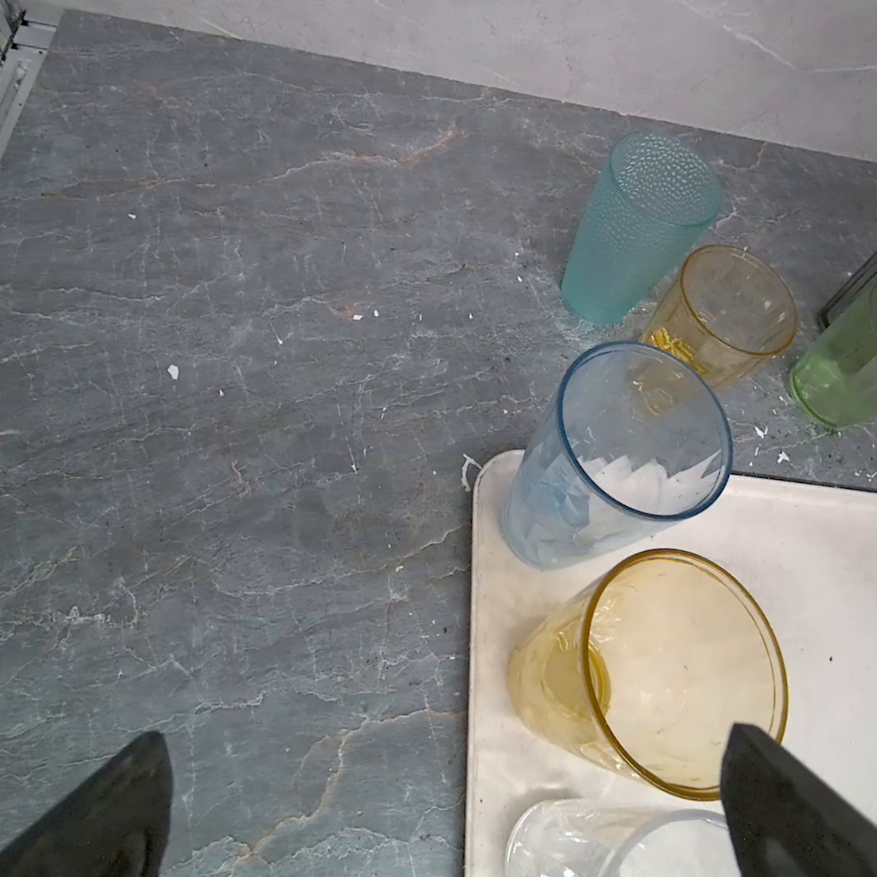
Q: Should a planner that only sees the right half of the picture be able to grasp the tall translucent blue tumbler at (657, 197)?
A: Yes
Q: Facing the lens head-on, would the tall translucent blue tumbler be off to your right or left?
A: Left
